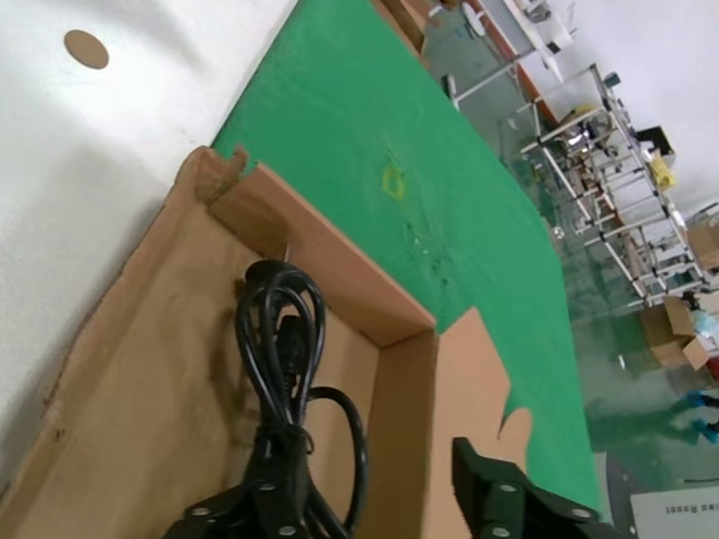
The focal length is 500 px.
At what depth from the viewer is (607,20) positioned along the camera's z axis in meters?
3.92

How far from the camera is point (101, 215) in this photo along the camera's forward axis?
0.26 m

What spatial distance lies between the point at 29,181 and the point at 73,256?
0.04 m

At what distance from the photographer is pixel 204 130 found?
0.34 m

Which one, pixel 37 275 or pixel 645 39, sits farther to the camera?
pixel 645 39

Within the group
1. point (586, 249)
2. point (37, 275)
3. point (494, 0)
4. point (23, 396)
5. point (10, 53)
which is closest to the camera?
point (23, 396)

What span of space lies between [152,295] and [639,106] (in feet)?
16.36

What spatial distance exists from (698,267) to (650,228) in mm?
645

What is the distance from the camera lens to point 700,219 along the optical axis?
4681 mm

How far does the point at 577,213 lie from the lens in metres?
4.58

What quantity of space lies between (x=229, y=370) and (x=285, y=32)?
345 millimetres

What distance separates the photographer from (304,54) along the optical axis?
0.48m

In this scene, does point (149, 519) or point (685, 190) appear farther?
point (685, 190)

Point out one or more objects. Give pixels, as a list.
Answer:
- cord (275,331)

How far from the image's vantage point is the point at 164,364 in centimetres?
24.7

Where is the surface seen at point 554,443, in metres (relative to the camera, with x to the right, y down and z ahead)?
(0.222, 0.198, 0.562)

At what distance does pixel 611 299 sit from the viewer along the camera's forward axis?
14.432 feet

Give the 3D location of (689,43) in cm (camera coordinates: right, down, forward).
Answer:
(260.3, -178.6, 392.6)
